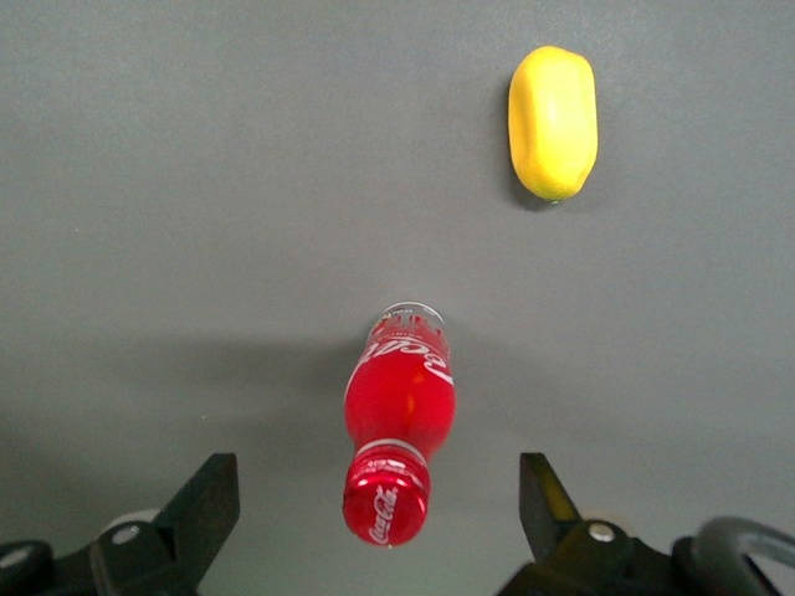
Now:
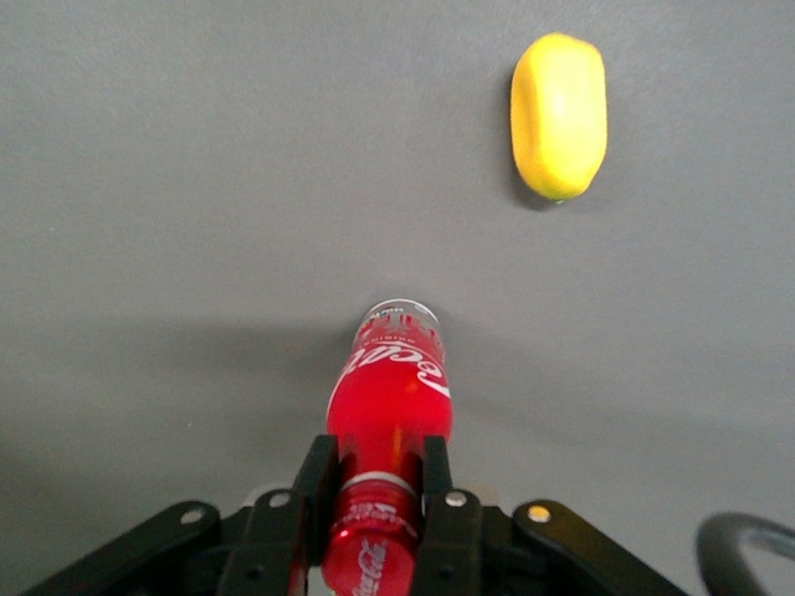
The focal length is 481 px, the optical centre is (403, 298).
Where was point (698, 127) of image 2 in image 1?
[685, 132]
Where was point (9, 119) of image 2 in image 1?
[40, 128]
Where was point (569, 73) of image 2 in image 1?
[562, 82]
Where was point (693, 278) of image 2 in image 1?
[683, 275]
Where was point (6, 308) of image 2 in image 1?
[32, 305]
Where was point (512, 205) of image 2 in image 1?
[510, 206]
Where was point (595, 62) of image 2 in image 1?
[586, 73]
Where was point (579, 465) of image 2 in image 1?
[577, 455]
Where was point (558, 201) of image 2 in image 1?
[553, 202]
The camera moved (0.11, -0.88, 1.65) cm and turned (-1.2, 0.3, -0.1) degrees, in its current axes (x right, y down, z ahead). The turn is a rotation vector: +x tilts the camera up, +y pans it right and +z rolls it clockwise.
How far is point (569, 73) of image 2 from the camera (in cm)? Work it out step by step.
In image 1: (562, 82)
Lens distortion: small
Corrected for the turn = (562, 82) rotated by (1.2, -0.3, 0.1) degrees = (561, 70)
Disparity in x = 561 - 569 = -8 px, too small to triangulate
Estimated depth: about 23.2 cm
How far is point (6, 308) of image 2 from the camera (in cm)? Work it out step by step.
In image 1: (32, 305)
Lens distortion: small
Corrected for the turn = (32, 305) rotated by (1.2, -0.3, 0.1) degrees = (28, 294)
Disparity in x = 28 - 6 = 22 px
Pixels from centre = 28 - 403 = -375 px
Depth = (focal length * move right - pixels from centre * move ahead) / disparity = (481 * 0.11 - (-375) * 1.65) / 22 = (52.91 - (-618.75)) / 22 = 671.66 / 22 = 30.5 cm
